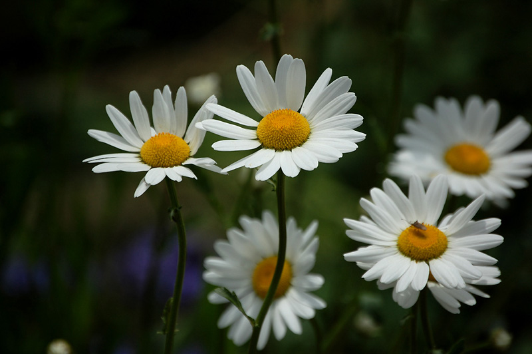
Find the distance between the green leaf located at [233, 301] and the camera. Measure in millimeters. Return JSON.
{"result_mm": 243}

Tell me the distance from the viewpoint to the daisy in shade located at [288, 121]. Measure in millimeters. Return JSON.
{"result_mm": 254}

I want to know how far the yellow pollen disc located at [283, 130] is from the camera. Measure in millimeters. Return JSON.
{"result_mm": 252}

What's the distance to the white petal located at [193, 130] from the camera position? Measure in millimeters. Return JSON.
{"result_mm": 262}

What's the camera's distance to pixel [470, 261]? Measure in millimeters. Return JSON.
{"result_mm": 247}

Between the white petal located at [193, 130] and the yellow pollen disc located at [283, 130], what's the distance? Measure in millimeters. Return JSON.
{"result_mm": 31}

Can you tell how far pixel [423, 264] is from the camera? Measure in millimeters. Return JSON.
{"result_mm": 249}

